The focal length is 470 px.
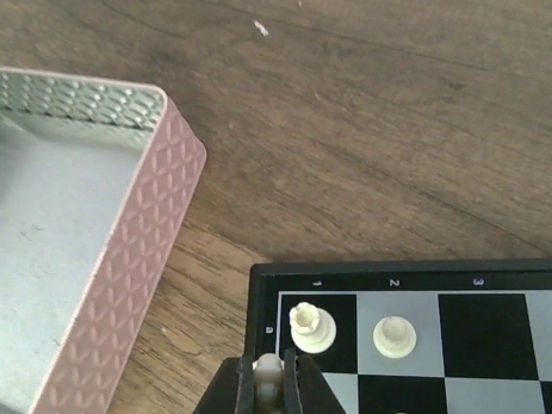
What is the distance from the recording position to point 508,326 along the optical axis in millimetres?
175

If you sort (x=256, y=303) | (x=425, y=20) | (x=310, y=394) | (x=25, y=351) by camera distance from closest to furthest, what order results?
1. (x=310, y=394)
2. (x=256, y=303)
3. (x=25, y=351)
4. (x=425, y=20)

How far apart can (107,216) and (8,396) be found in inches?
4.00

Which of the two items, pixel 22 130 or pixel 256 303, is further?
pixel 22 130

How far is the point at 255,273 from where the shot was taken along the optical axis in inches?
8.12

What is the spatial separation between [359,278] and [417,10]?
6.57 inches

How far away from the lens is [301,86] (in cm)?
26.5

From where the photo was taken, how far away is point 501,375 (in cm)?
16.8

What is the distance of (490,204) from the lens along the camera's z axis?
21.2cm

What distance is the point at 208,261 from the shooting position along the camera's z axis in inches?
9.09

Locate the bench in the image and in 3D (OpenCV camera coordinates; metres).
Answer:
(416, 74), at (0.075, -0.070, 0.251)

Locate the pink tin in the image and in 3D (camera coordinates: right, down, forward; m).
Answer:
(137,277), at (-0.064, 0.033, 0.213)

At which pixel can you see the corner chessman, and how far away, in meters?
(312, 326), 0.164 meters

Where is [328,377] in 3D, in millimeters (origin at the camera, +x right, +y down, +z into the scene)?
(20, 66, 180)

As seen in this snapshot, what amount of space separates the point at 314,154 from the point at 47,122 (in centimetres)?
17.6

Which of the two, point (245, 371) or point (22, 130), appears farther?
point (22, 130)

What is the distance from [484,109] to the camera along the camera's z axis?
233 millimetres

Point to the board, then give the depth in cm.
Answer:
[441,270], 18.9 cm

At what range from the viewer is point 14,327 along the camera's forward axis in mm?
237

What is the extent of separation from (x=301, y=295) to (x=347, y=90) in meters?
0.12

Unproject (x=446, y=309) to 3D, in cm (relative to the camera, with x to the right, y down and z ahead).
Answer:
(6.6, 4.0, 18.2)
